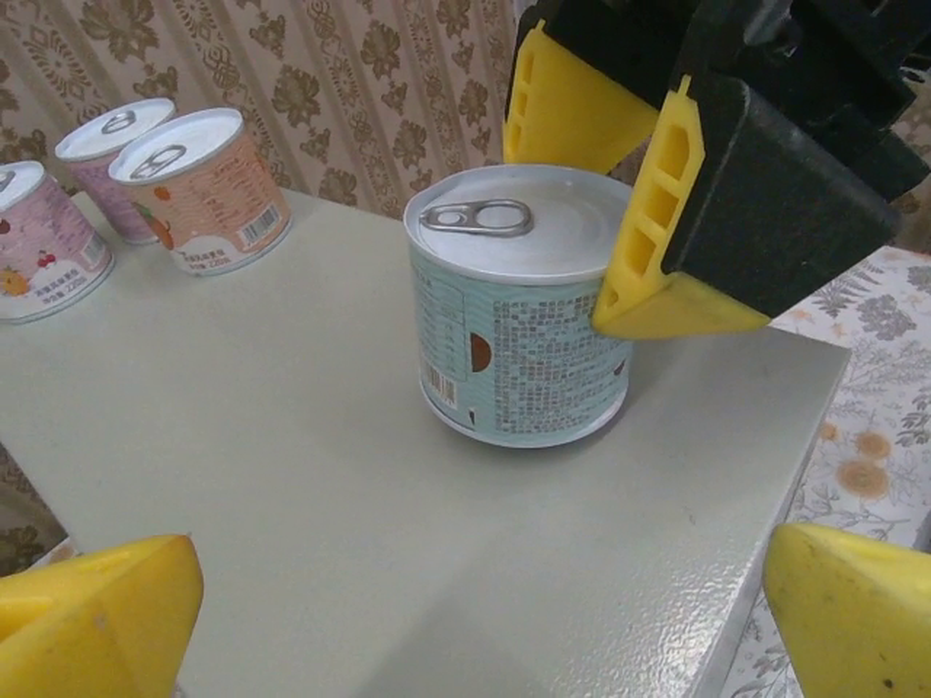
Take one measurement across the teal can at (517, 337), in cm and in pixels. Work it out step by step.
True size ≈ 9.3 cm
Opposite edges: (516, 164), (519, 448)
Apparent size = √((519 − 516)² + (448 − 164)²) = 284 px
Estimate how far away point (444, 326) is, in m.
0.163
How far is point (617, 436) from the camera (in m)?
0.189
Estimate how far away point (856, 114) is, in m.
0.112
